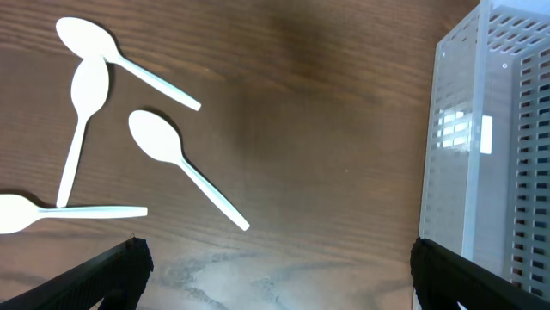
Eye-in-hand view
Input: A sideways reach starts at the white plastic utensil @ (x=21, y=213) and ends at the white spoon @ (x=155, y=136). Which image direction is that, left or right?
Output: right
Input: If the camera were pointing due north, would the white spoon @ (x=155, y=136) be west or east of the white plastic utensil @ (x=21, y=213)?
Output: east
